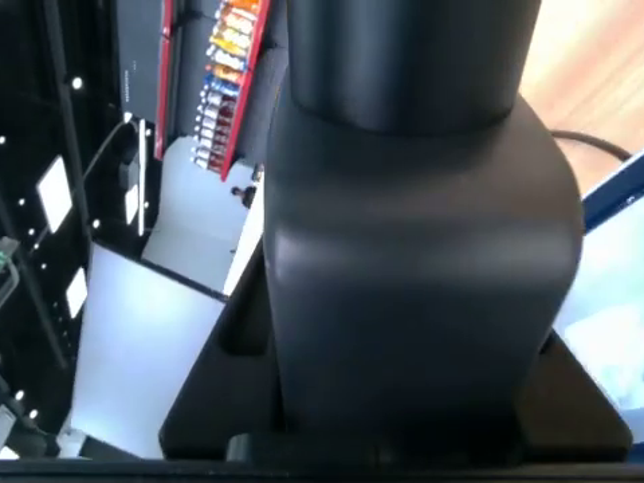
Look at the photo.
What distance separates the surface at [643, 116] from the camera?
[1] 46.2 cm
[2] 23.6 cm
[2]
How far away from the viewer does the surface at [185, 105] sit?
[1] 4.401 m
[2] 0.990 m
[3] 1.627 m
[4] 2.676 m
[4]
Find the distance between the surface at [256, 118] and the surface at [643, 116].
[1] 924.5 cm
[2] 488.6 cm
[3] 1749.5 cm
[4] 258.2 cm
[4]
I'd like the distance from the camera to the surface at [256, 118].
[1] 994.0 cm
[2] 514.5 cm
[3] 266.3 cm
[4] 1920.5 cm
[3]
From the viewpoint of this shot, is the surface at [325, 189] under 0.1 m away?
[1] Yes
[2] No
[1]
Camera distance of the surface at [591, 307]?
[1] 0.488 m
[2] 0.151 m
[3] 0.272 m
[2]
